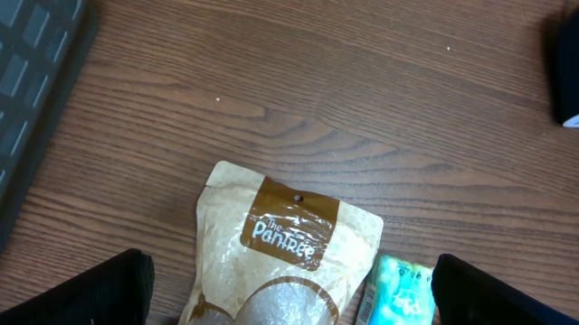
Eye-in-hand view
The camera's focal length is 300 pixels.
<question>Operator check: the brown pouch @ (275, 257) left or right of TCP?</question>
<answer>left</answer>
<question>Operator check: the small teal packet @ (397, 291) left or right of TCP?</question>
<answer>right</answer>
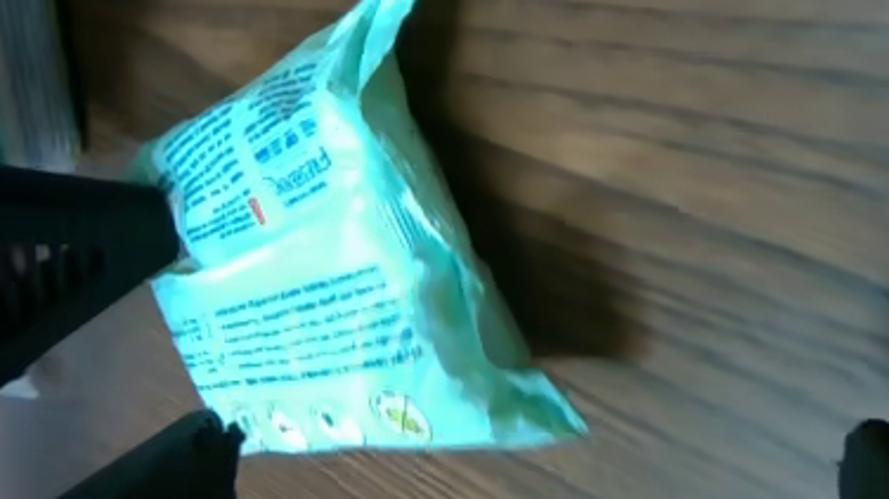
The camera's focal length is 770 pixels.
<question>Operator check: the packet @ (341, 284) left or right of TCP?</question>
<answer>left</answer>
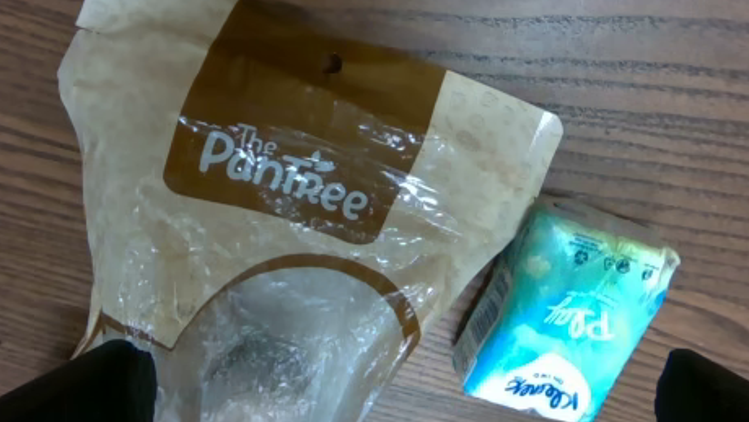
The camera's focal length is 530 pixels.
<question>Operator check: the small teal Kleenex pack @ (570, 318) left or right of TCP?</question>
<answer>right</answer>
